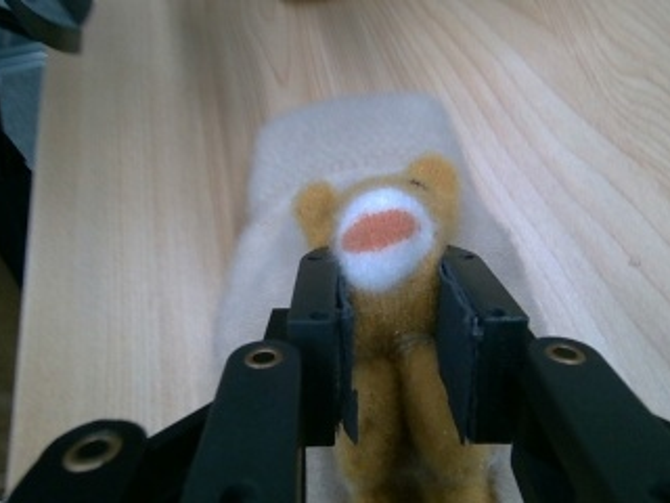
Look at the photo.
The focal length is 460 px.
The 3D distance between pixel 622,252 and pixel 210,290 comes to 16 cm.
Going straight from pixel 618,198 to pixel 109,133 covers 23 cm.
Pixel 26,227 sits 29 cm from the camera.
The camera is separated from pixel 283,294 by 13 cm.
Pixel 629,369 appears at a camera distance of 15 cm.
